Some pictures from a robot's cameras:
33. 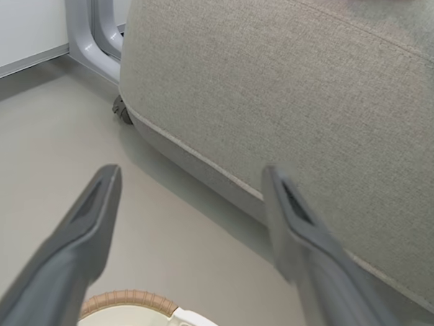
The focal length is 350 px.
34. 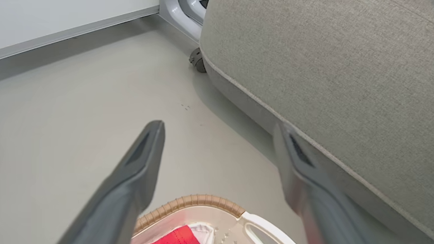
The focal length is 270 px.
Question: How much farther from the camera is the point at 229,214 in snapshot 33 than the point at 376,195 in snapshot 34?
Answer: 16.0 cm

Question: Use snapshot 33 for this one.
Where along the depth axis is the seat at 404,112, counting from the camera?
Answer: approximately 31.8 cm

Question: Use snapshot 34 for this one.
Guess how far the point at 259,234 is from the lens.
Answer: approximately 34.8 cm

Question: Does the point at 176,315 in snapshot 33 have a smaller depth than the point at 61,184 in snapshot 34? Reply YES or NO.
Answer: YES

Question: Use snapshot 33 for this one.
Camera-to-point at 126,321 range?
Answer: approximately 30.1 cm

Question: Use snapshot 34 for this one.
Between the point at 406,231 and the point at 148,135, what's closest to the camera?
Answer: the point at 148,135

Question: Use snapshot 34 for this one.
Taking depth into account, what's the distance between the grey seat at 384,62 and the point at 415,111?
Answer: approximately 6.7 cm

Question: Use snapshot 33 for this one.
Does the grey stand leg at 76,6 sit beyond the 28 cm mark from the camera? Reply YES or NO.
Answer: YES

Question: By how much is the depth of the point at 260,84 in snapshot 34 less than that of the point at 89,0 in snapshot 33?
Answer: 20.1 cm

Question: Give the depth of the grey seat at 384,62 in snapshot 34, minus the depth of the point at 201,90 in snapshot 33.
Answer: -9.2 cm

